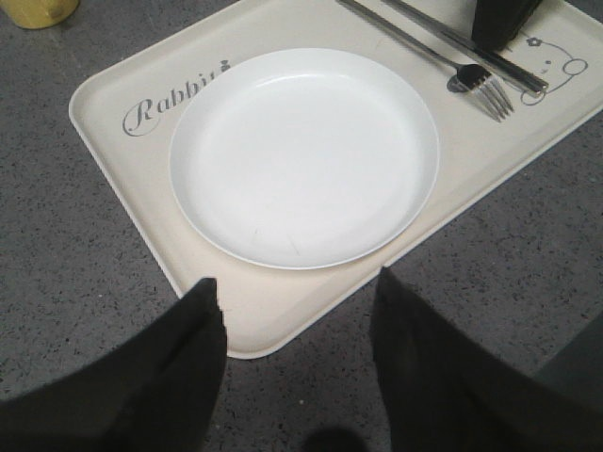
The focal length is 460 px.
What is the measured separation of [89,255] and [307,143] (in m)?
0.167

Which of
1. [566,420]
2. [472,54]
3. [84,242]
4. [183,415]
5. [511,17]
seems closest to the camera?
[566,420]

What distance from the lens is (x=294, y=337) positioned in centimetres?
26.2

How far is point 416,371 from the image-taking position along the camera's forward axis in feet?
0.292

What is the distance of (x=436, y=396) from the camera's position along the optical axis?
0.081 m

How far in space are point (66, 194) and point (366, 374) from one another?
24.0 centimetres

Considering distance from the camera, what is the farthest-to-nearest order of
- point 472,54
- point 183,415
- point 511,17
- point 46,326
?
point 472,54 → point 511,17 → point 46,326 → point 183,415

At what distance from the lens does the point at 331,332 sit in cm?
27.0

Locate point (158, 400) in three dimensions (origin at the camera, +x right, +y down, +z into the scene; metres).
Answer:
(-0.023, 0.032, 0.076)

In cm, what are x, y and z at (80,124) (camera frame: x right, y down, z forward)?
(-16.9, -6.1, 35.4)

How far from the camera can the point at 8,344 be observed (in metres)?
0.281

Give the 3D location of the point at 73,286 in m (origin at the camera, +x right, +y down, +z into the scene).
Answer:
(-0.146, 0.052, 0.297)

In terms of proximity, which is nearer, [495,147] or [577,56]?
[495,147]

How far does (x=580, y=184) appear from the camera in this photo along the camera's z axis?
0.305 meters

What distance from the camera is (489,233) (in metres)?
0.293

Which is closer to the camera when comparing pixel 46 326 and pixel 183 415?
pixel 183 415

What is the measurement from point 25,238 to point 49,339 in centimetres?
7.7

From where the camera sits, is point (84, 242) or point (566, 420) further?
point (84, 242)

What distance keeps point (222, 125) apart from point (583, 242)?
25.5cm

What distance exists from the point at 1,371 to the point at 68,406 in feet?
0.862

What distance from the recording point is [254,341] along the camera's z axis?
270mm

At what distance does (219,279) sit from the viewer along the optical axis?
0.291 m

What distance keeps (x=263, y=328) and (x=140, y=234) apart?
4.23 inches
